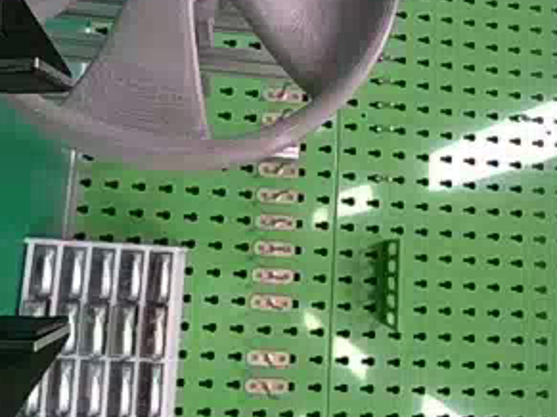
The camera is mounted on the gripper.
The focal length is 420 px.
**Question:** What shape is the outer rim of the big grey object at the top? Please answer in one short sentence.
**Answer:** The outer rim is round.

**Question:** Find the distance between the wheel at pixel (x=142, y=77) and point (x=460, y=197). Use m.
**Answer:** 0.748 m

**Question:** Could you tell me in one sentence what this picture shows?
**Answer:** A grey spoked wheel-like object is seen in front of a green pegboard with small tan pieces in a column, a rack of shiny metallic pieces at the lower left, and black gripper fingers at the left edge.

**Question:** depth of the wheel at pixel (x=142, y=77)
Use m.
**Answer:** 0.246 m

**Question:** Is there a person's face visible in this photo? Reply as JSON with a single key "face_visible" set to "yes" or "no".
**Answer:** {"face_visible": "no"}

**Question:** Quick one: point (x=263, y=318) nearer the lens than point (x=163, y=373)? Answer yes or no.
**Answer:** no

